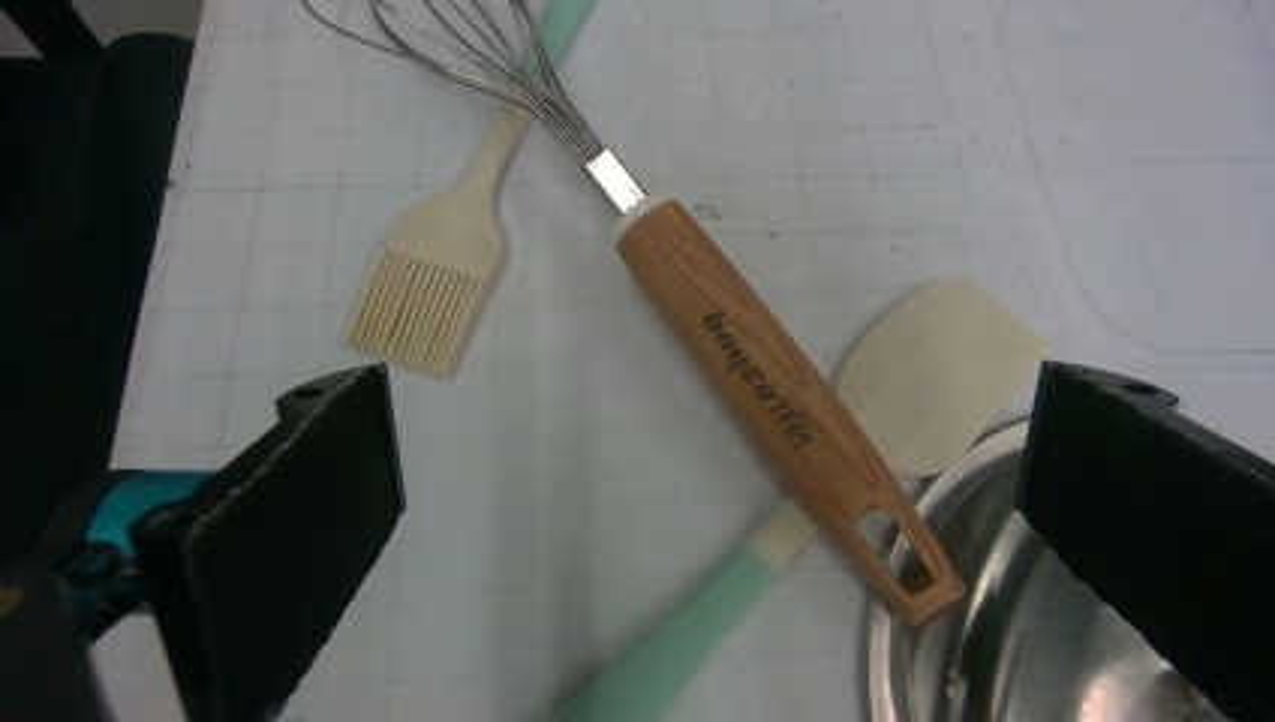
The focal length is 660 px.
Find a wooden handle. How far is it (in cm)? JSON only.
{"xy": [747, 353], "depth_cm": 16.0}
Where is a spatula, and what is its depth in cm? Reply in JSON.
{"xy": [948, 347], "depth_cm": 18.9}
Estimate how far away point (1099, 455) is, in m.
0.075
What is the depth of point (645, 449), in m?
0.176
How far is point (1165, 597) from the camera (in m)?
0.066
